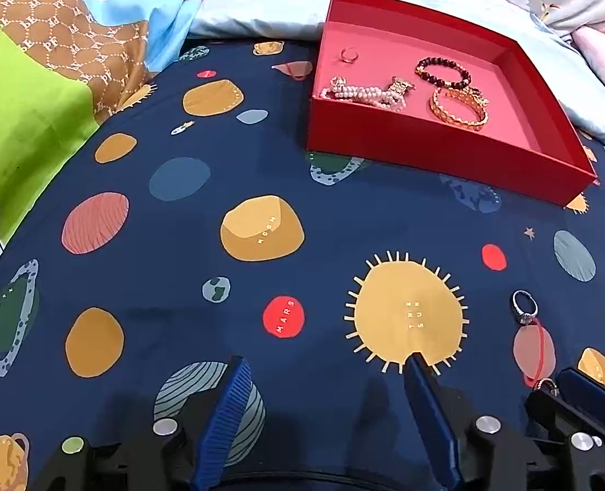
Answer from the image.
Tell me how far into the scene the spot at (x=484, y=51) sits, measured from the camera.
33.5 cm.
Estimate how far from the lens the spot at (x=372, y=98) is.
25.5 cm.
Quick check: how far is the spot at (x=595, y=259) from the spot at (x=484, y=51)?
29.5 cm.
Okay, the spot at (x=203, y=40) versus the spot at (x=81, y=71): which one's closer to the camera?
The spot at (x=81, y=71).
